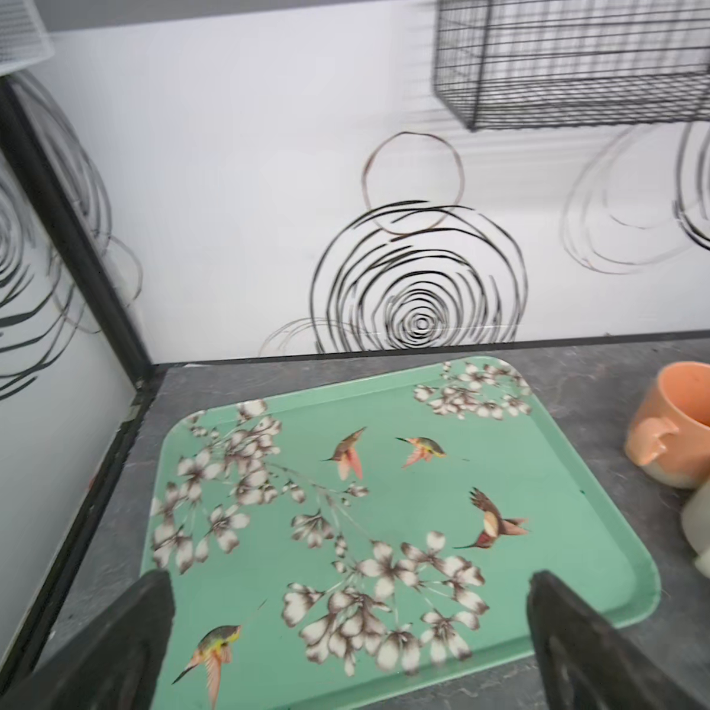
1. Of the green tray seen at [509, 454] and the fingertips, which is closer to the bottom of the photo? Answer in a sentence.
The fingertips are nearer the bottom of the photo than the green tray seen at [509, 454].
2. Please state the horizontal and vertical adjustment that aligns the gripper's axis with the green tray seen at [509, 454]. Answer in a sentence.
To center the green tray seen at [509, 454] on the tool axis, the gripper moves 184 mm right and 199 mm down.
